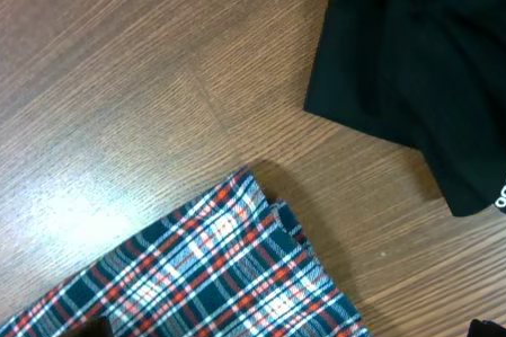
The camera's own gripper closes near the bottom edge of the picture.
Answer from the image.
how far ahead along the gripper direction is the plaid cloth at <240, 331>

14.5 cm

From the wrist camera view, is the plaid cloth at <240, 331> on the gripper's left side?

yes

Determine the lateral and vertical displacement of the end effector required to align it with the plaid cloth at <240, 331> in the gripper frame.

left: 4.6 cm; down: 13.9 cm

